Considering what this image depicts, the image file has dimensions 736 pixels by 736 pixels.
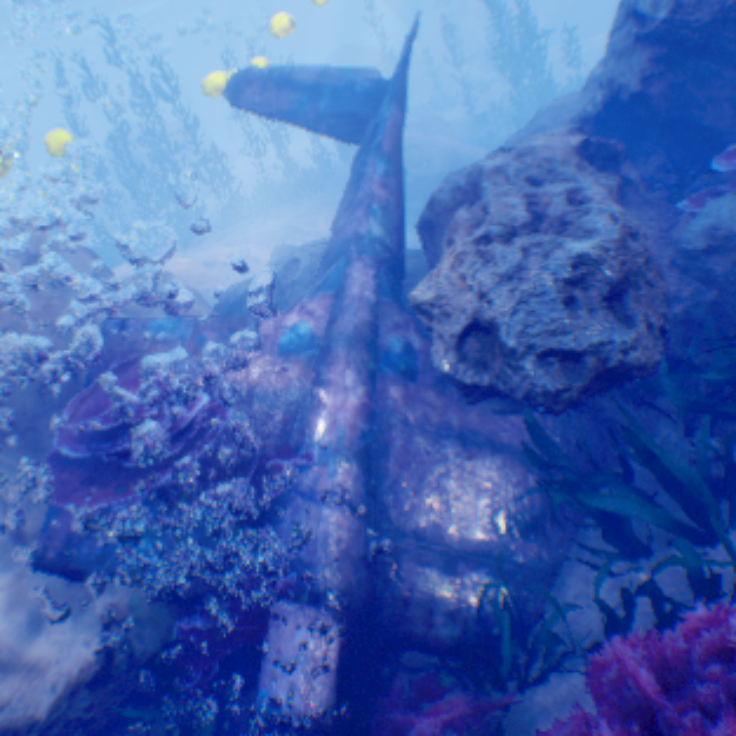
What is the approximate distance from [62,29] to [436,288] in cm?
5524

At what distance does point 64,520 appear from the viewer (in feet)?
21.8

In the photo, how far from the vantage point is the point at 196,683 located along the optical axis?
20.1ft

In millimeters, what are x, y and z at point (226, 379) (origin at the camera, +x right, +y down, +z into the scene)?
(-1413, 94, 7306)

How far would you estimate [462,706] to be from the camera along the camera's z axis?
6.04m

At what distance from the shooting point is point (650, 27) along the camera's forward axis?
812 centimetres

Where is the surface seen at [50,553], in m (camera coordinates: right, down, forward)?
(-2.83, 1.62, 6.52)

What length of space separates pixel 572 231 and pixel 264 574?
3680 millimetres

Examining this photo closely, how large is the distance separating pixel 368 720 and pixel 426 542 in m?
1.49

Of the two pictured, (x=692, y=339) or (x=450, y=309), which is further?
(x=692, y=339)

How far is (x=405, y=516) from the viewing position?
7.00 meters

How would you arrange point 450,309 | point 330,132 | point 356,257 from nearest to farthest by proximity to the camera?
point 450,309, point 356,257, point 330,132

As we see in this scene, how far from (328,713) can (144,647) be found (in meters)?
1.74

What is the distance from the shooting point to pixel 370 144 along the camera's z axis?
9297 mm

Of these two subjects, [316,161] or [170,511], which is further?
[316,161]

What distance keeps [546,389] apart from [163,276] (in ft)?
21.9

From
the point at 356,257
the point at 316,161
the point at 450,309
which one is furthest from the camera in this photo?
the point at 316,161

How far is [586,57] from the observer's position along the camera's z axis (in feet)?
103

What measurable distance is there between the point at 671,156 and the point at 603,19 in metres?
31.5

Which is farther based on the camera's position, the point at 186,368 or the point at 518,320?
the point at 186,368

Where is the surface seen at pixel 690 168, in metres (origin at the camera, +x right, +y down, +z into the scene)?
(3.72, -2.41, 9.28)

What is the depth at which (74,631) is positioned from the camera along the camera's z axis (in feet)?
20.3

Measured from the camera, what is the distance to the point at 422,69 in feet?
121
